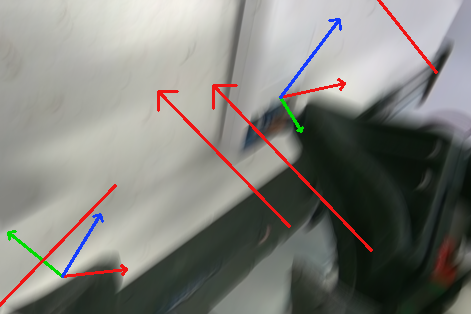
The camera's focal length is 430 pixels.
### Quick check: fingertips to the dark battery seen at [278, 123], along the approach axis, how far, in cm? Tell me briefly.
About 11.6 centimeters.

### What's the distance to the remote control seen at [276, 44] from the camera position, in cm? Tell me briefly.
Around 19.6 centimeters.

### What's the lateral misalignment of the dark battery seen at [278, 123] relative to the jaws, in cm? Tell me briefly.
Looks like 3.8 centimeters to the right.

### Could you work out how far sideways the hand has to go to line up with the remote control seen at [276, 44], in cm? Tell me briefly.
Maybe 3.1 centimeters to the right.

